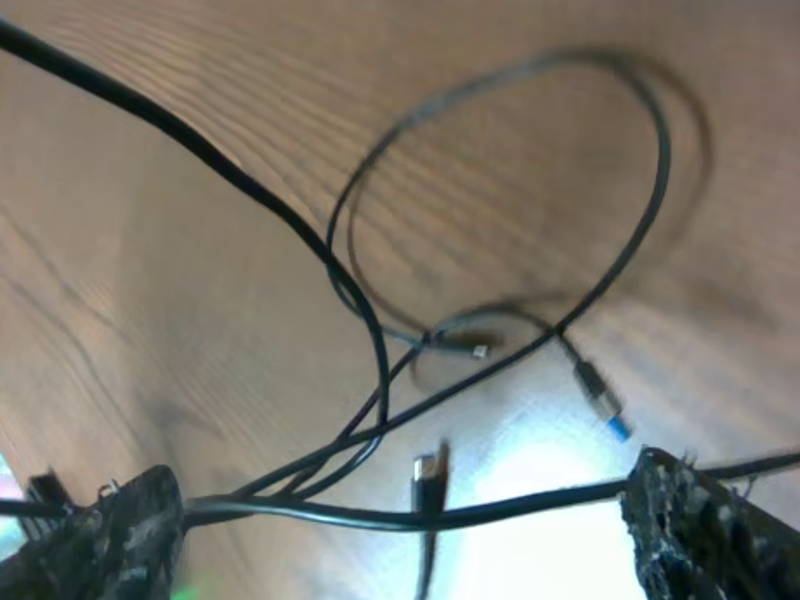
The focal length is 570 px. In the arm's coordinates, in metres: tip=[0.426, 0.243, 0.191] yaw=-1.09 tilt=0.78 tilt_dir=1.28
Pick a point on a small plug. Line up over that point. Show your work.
Small plug: at (603, 397)
Spot straight below the gripper: (639, 415)
Gap right in the picture: about -0.016 m
Gap up in the picture: about 0.007 m
Picture right, in the arm's axes = (cos(yaw), sin(yaw)) = (cos(-1.09), sin(-1.09)) = (0.462, -0.887)
Picture up, in the arm's axes = (-sin(yaw), cos(yaw)) = (0.887, 0.462)
Move = gap right * picture right + gap up * picture up = -0.016 * (0.462, -0.887) + 0.007 * (0.887, 0.462) = (-0.001, 0.017) m
Goal = tip + move = (0.426, 0.243) + (-0.001, 0.017) = (0.425, 0.260) m
Distance to move = sqrt((-0.001)^2 + 0.017^2) = 0.017 m
Lined up already (within 0.02 m)? 0.017 < 0.02, so yes
